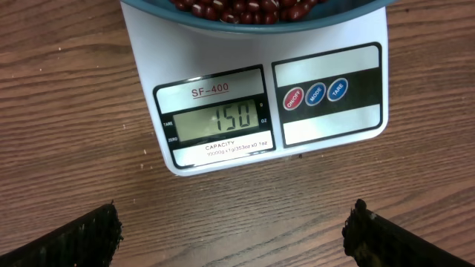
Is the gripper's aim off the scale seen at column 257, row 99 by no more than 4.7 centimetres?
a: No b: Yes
b
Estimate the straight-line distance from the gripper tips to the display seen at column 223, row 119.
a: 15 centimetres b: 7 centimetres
b
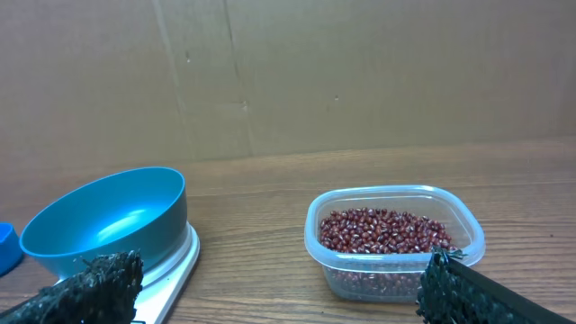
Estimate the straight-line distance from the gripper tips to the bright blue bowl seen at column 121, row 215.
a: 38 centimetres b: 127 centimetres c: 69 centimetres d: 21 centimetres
a
